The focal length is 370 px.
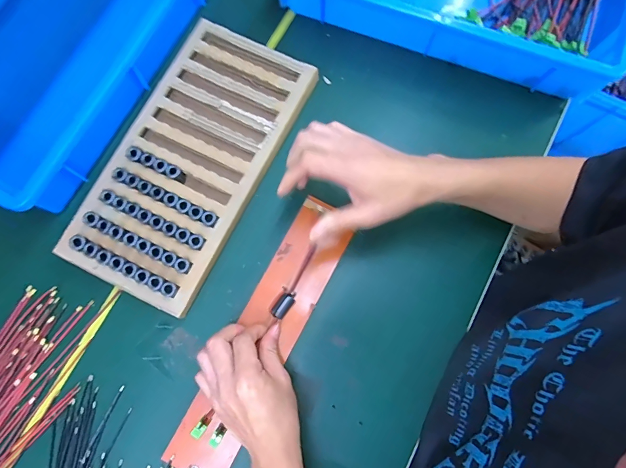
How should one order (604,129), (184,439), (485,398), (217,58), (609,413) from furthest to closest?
1. (604,129)
2. (217,58)
3. (184,439)
4. (485,398)
5. (609,413)

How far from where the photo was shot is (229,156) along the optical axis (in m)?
0.463

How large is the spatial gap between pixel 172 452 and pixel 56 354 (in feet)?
0.599

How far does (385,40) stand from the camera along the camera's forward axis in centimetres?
51.8

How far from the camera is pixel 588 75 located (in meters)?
0.445

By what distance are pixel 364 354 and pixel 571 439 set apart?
9.32 inches

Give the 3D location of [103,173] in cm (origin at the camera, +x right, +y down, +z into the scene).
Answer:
(-26.1, -7.5, 45.1)

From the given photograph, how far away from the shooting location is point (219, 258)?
0.447 m

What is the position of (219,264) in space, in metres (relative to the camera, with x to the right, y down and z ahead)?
(-0.115, 0.038, 0.447)

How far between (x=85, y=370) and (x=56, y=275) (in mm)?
126

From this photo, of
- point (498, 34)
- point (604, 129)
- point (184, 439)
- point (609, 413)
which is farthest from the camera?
point (604, 129)

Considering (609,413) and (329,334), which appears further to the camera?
(329,334)

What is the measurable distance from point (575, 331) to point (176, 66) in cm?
52.5

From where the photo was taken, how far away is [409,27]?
47.3 centimetres

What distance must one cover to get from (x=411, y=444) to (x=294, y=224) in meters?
0.288

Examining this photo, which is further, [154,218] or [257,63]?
[257,63]

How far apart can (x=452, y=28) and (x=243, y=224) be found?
1.120ft

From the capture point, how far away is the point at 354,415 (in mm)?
420

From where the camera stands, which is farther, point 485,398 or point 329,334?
point 329,334

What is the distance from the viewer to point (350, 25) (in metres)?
0.512

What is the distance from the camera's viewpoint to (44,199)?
434 millimetres

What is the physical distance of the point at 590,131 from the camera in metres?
0.893

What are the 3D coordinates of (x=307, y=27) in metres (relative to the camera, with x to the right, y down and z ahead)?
(-0.010, -0.295, 0.540)
